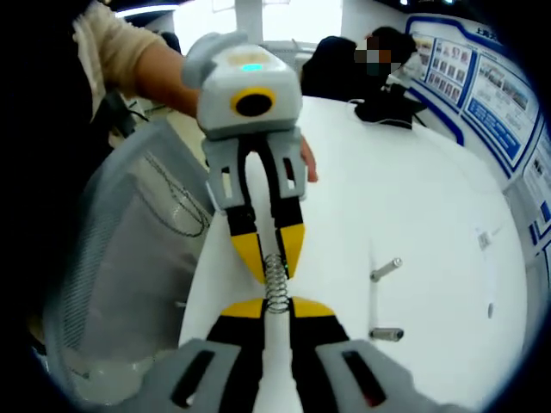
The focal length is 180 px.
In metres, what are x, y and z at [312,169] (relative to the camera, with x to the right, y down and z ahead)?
(0.029, -0.037, 0.153)

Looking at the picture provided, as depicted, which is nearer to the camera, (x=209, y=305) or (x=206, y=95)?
(x=206, y=95)

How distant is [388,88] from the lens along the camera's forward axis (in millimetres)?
1439

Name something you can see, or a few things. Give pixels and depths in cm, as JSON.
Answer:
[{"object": "spring", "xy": [275, 282], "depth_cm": 13.3}]

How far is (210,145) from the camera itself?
134mm

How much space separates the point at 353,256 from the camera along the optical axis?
226 mm

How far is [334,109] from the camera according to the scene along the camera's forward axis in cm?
48.4

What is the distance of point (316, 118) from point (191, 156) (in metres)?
0.357

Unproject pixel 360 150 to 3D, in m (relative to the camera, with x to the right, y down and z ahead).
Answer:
(0.184, -0.141, 0.360)

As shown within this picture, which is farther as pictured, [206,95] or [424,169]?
[424,169]

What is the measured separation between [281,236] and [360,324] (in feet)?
0.515

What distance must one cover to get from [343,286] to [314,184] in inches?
6.72

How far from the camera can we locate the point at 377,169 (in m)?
0.326

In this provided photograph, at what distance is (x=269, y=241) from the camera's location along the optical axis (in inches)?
9.44

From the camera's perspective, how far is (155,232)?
22.5 centimetres

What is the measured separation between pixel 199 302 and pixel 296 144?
0.687 feet

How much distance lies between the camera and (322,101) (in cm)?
52.5

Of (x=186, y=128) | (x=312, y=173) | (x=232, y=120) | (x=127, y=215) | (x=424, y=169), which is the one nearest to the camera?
(x=232, y=120)
